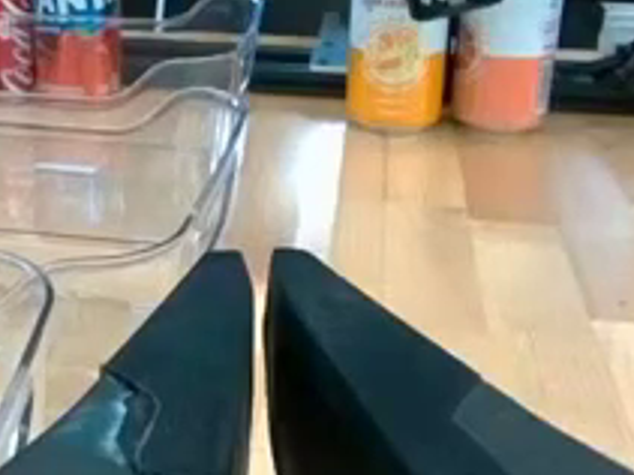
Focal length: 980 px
Question: How far is the spot at pixel (79,52) away from the spot at pixel (64,377)? (Unit: cm) A rough figure will do.
Answer: 35

Question: Estimate the camera's range to the spot at pixel (614,437). (Unit: cm) A rough figure will do.
Answer: 41

Question: Which one is less deep in the scene, the spot at pixel (7,211) or the spot at pixel (317,52)?
Answer: spot at pixel (7,211)

Question: Tell me the distance between the spot at pixel (151,106) and the spot at pixel (317,52). (Unit: cm) A rough figure will do.
Answer: 17

Question: Camera-to-spot at pixel (151,106) range? (Unit: cm) A rough figure will do.
Answer: 70

Question: I want to know how far the spot at pixel (7,211) is from the spot at pixel (614,437). (Unit: cm) A rough figure will do.
Answer: 33

Question: Relative to the camera, is the spot at pixel (79,52) nearer than the spot at pixel (91,187)?
Answer: No.

